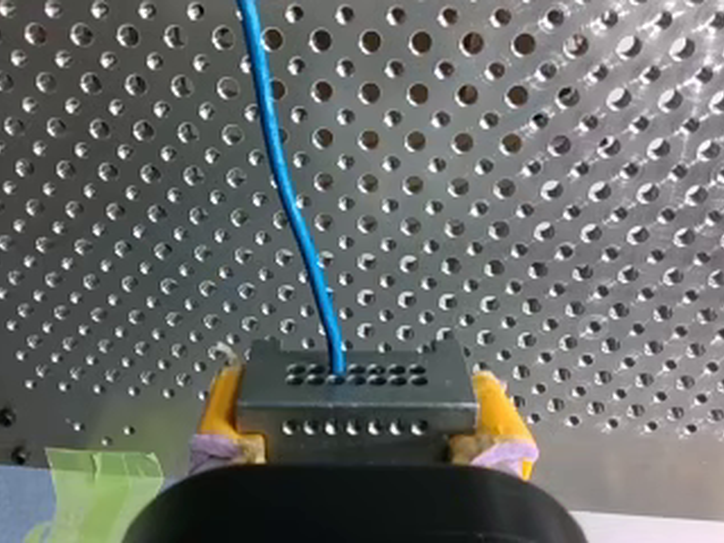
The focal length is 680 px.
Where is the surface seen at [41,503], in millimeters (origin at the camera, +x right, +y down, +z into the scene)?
(-254, 184, 533)

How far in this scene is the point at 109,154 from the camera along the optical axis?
30.7 cm

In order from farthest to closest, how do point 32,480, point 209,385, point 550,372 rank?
point 32,480
point 209,385
point 550,372

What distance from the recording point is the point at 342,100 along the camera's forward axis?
0.28 metres

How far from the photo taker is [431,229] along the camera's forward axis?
31.0 cm

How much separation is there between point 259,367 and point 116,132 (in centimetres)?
21.6

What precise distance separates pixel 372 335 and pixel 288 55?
141mm

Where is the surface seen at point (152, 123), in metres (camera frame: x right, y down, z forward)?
(-0.091, -0.064, 0.297)

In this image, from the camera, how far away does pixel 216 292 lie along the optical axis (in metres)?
0.34

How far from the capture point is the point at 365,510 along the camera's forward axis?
2.94 inches

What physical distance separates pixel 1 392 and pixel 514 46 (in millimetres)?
329

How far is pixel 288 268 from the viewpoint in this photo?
0.33 m

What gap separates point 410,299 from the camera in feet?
1.09

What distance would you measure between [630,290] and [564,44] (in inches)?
4.62

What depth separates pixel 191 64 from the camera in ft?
0.93

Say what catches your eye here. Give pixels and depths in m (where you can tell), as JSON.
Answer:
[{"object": "blue cable", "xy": [290, 193]}, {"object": "grey multi-hole connector", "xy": [354, 392], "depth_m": 0.115}]

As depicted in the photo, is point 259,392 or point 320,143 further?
point 320,143

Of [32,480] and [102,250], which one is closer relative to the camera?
[102,250]
